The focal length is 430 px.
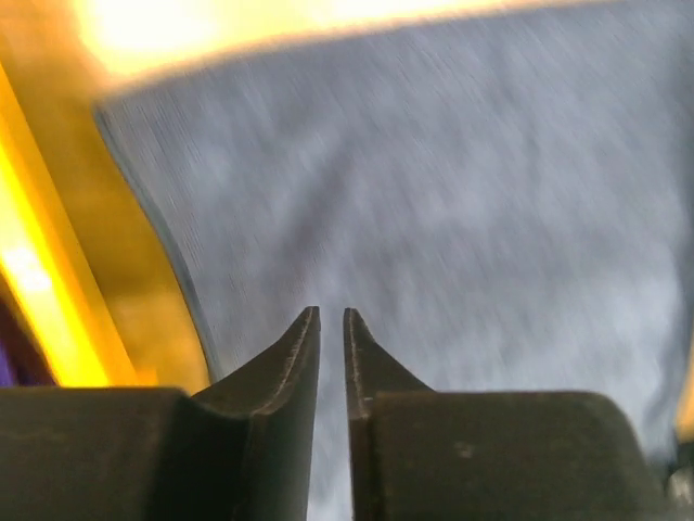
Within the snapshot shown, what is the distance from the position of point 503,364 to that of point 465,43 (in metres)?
0.173

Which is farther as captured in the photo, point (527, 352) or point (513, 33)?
point (527, 352)

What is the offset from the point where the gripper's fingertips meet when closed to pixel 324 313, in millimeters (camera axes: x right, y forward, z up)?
(-6, 56, -4)

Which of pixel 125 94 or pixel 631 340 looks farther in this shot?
pixel 631 340

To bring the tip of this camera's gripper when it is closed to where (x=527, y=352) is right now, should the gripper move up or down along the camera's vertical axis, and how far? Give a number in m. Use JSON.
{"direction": "down", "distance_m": 0.032}

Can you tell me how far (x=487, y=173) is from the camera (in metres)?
0.199

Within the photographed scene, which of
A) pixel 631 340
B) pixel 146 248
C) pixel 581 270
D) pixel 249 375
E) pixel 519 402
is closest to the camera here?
pixel 519 402

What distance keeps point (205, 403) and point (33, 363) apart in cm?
9.0

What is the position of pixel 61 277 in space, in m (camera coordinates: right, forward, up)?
(-0.076, 0.110, -0.003)

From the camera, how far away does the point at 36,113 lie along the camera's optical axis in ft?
0.475

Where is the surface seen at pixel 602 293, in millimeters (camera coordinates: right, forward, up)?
(148, 247, -16)

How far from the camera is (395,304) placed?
213 millimetres

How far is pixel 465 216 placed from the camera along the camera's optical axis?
20.5cm

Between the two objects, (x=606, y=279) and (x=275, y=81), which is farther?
(x=606, y=279)

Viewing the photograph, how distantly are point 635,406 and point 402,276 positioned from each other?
224 mm

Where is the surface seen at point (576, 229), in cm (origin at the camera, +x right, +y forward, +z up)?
(12.0, 22.4, 1.9)

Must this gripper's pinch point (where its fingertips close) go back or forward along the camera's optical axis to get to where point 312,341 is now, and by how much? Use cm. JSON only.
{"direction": "back", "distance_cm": 2.7}

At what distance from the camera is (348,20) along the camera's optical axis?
159 millimetres

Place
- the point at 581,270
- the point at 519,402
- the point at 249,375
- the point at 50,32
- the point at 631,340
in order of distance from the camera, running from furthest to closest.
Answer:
the point at 631,340 > the point at 581,270 > the point at 50,32 > the point at 249,375 > the point at 519,402

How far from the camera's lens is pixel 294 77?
0.531 feet

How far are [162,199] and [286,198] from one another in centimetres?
4.9

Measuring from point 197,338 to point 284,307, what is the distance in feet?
0.136

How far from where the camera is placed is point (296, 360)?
0.097 metres

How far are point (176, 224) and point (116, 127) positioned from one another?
0.134 feet

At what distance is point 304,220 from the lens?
184 millimetres

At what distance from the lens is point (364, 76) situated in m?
0.168

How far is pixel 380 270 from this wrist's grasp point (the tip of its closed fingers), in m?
0.060
